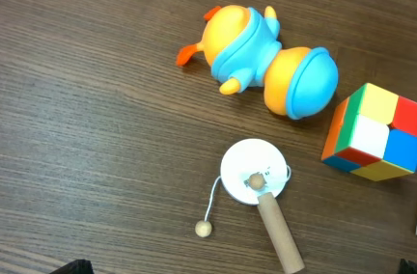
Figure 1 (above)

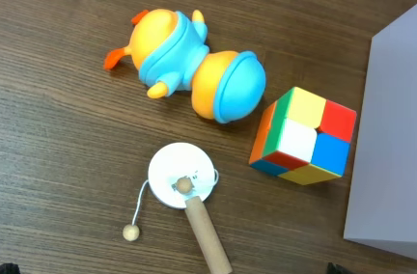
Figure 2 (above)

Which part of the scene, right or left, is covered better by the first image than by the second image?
left
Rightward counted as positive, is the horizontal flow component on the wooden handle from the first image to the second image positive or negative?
negative
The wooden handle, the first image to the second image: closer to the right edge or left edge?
left edge
